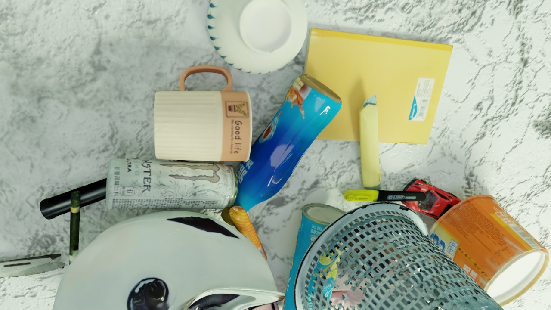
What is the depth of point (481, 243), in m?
0.550
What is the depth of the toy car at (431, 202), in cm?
61.6
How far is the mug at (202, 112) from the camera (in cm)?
46.5
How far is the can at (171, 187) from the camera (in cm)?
47.4
